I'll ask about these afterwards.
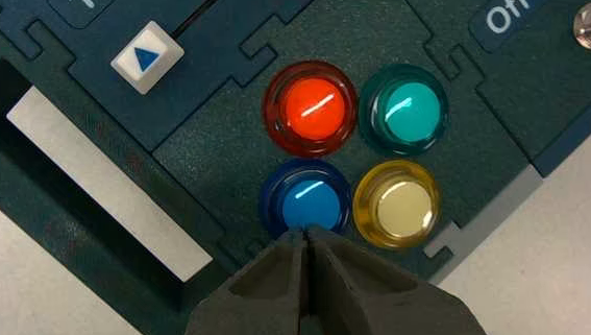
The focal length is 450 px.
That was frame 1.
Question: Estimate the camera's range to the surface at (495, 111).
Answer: Estimated at 17.1 centimeters.

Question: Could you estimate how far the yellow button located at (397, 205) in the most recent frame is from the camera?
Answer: 16.0 centimeters.

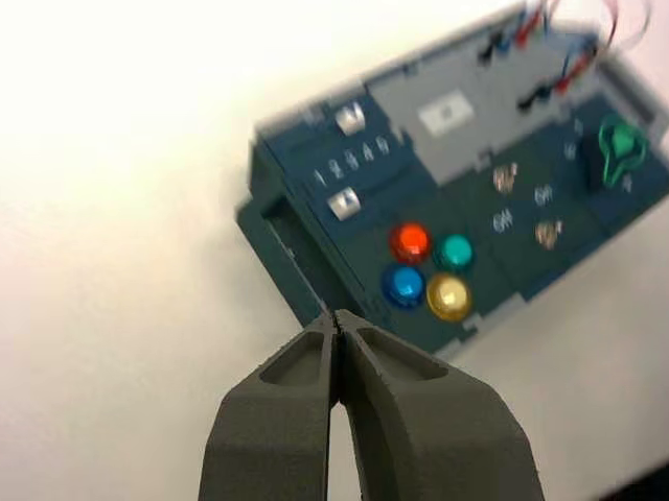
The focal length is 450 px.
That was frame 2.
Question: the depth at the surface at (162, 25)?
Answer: Its depth is about 46.0 centimeters.

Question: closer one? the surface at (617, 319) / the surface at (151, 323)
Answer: Closer: the surface at (151, 323)

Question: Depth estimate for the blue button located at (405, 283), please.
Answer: The blue button located at (405, 283) sits about 31.9 centimeters away.

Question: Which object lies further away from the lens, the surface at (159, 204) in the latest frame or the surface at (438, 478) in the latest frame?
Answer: The surface at (159, 204) in the latest frame is further away.

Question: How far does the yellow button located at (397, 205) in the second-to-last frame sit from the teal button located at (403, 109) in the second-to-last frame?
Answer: Roughly 3.3 centimeters.

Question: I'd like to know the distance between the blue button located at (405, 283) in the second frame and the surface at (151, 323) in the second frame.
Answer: Close to 20.9 centimeters.

